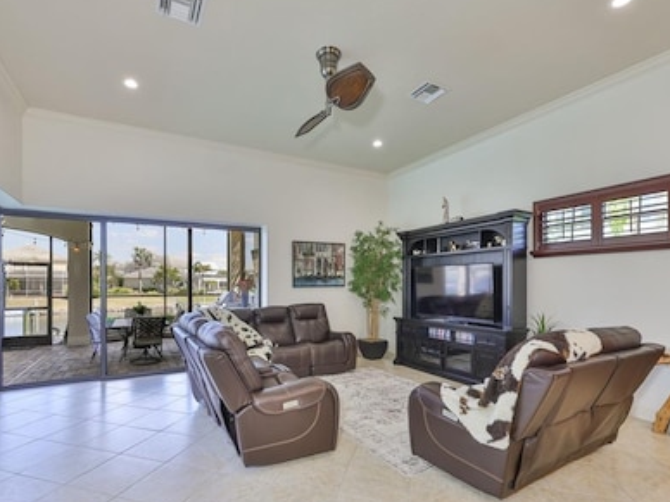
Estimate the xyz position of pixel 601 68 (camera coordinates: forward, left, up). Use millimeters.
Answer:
(3815, -2568, 1723)

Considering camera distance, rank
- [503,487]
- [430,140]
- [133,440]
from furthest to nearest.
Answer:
[430,140] → [133,440] → [503,487]

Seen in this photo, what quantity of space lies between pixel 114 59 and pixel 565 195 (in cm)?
486

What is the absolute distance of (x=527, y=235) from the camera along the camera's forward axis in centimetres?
471

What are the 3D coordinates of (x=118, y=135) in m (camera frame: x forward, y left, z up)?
(5.01, 2.89, 1.48)

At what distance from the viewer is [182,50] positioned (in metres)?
3.43

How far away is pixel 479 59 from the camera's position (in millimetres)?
3661

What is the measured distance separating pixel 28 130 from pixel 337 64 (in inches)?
150

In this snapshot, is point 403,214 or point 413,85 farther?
point 403,214

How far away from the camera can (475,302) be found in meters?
4.85

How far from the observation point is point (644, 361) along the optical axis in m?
2.39

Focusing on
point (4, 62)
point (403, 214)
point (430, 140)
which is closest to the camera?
point (4, 62)

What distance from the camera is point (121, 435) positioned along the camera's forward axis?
10.0 feet

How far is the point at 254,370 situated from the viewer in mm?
2596

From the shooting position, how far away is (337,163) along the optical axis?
6.56 metres

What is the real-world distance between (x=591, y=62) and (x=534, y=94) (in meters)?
0.61

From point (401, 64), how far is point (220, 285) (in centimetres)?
490

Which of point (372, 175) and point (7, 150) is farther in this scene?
point (372, 175)

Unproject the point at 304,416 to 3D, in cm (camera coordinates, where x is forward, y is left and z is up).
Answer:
(260, 23, -125)

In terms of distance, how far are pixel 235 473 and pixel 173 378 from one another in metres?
3.04

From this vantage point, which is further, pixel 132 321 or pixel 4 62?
pixel 132 321

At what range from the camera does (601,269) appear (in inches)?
156

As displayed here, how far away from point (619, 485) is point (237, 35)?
4.38m
